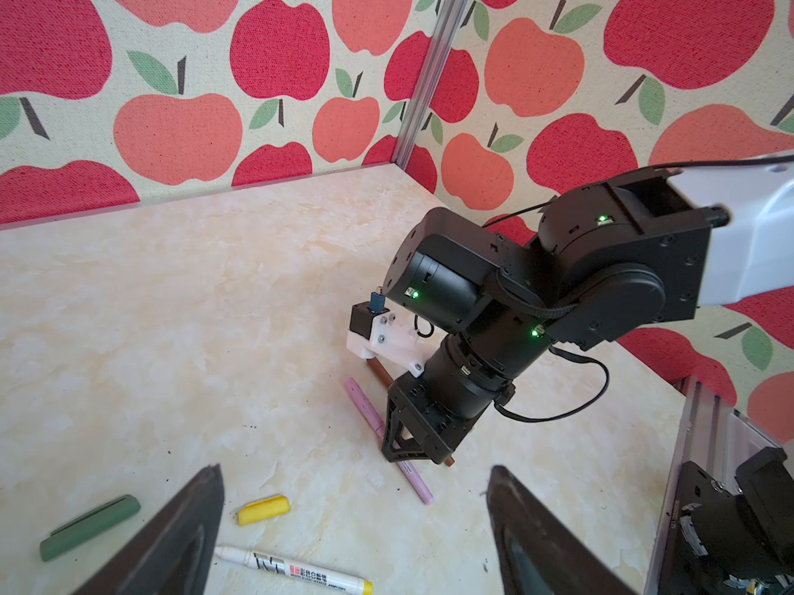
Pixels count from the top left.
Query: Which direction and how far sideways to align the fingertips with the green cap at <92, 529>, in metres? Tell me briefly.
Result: Close to 0.189 meters left.
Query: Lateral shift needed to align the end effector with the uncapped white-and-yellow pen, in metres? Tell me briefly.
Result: 0.042 meters left, approximately.
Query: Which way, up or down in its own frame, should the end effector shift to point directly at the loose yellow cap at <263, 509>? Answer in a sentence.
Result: Move the gripper down.
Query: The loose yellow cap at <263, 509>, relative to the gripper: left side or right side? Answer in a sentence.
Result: That's left.
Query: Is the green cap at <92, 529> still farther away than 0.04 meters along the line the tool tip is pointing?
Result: Yes.
